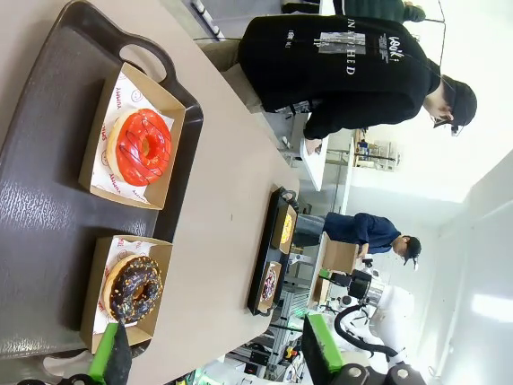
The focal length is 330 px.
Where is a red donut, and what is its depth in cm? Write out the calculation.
Location: (139, 145)
Opposite edges: (139, 110), (139, 185)
Size in pixels = 185 − 110 = 75 px
Actual size ≈ 8.7 cm
Distance = focal length × actual size / size in pixels = 330 × 8.7 / 75 = 38.3 cm
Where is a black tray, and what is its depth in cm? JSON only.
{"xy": [43, 223], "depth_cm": 30.1}
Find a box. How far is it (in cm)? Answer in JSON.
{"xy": [97, 179], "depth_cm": 33.7}
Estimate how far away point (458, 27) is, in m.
2.187
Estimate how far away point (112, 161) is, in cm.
33.6
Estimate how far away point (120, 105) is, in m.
0.355
